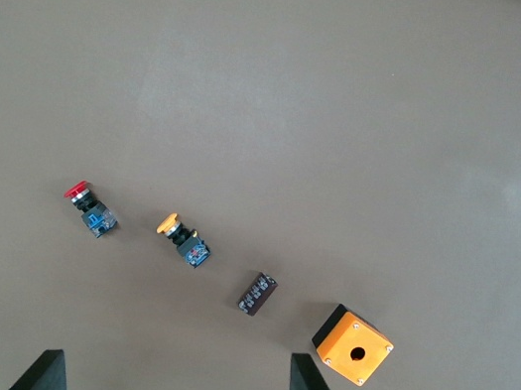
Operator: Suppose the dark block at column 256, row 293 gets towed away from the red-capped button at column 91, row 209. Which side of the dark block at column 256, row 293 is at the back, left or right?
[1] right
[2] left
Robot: 2
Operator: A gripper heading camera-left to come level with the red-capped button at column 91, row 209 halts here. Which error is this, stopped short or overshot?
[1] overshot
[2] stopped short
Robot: 2
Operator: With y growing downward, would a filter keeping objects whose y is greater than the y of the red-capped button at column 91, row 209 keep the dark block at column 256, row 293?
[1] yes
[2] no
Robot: 1
